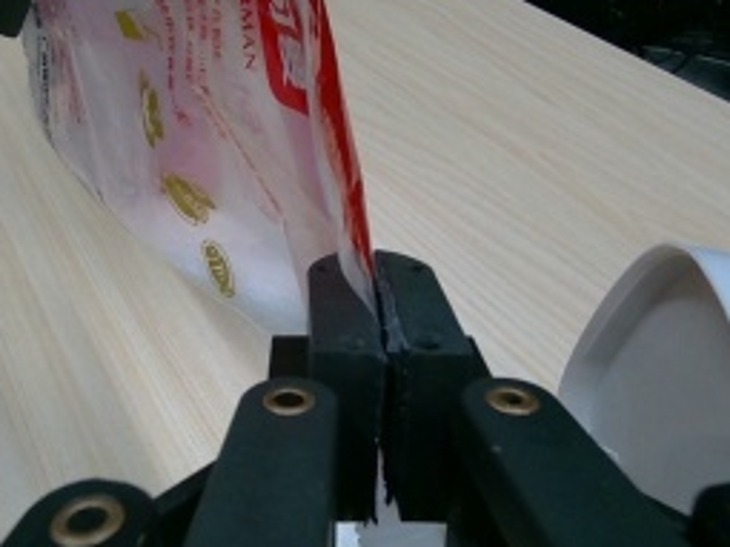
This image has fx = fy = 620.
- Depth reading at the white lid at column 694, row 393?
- About 12.9 cm.
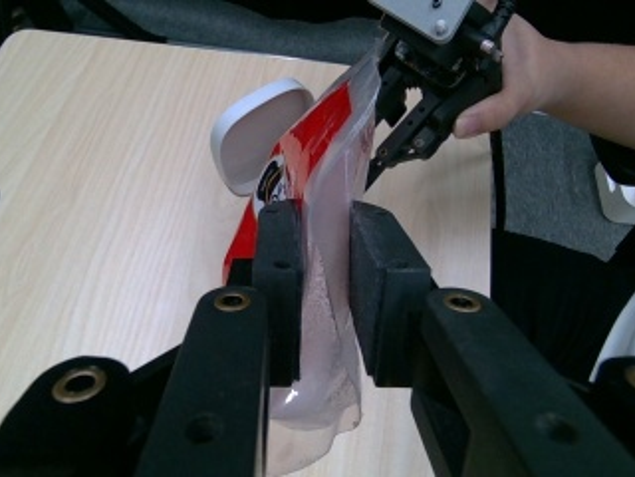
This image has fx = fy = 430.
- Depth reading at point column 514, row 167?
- About 115.1 cm.
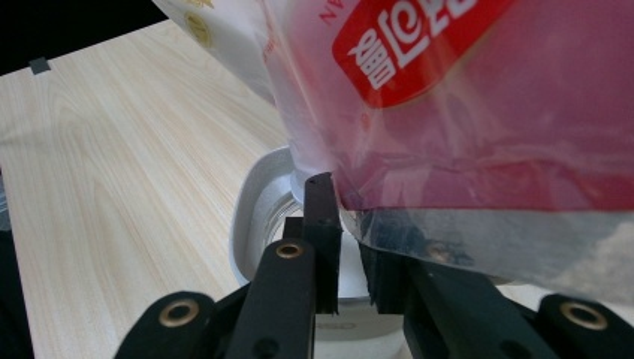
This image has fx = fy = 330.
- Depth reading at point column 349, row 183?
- About 8.8 cm.
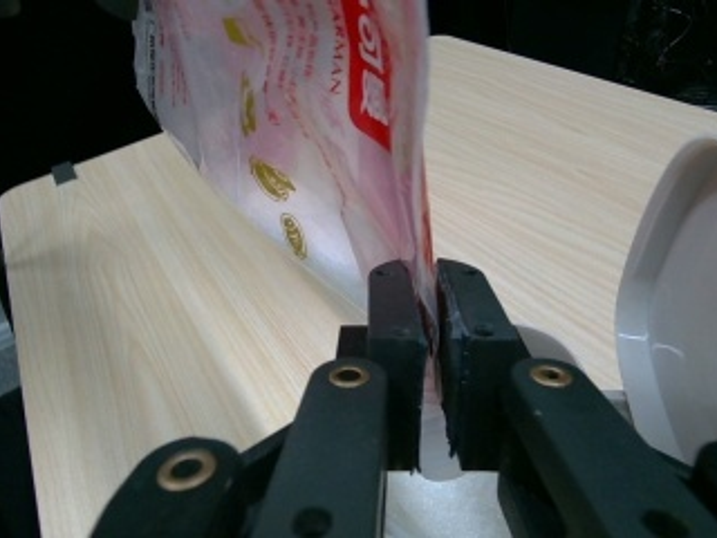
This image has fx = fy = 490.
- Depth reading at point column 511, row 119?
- About 48.2 cm.
